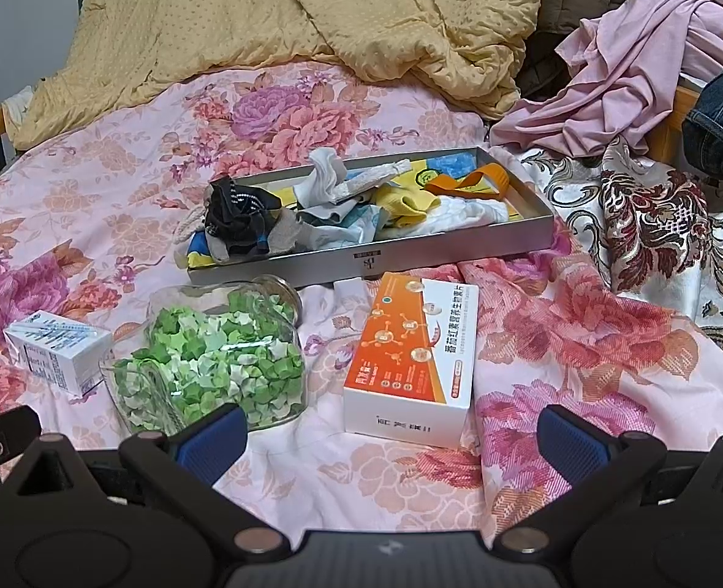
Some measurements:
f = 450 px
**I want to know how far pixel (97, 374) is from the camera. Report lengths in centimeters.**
approx. 32.4 centimetres

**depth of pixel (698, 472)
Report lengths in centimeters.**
approx. 6.1 centimetres

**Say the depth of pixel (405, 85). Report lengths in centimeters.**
approx. 74.4 centimetres

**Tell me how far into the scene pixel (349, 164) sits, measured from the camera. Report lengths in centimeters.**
approx. 60.9 centimetres

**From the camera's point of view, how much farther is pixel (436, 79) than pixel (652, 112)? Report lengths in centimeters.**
approx. 24.8 centimetres

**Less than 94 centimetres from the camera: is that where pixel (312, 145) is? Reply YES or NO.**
YES

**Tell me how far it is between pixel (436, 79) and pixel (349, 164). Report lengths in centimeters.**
approx. 25.3 centimetres

